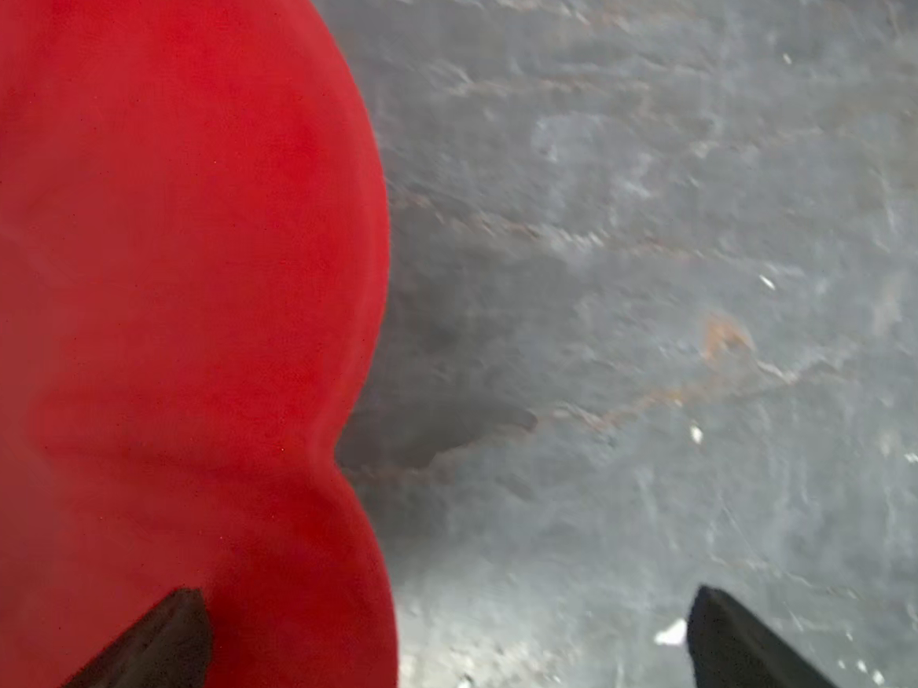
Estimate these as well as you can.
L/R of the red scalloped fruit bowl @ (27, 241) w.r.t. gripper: left
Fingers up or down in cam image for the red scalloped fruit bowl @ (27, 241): up
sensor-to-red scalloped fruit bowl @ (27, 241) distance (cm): 10
